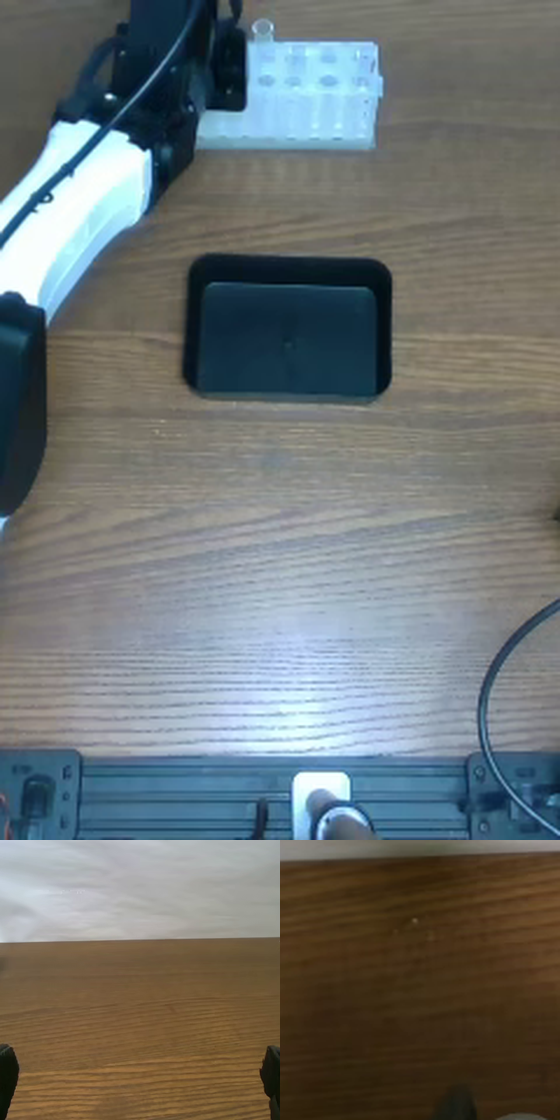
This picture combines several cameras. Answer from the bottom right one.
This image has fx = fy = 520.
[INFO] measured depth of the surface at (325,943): 24.9cm
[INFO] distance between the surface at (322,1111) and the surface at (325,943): 7.5cm
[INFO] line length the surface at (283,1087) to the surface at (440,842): 13.0cm
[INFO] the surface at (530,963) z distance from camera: 23.0cm
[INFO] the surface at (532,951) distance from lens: 23.2cm
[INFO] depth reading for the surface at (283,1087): 22.5cm
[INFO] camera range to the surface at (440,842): 25.4cm
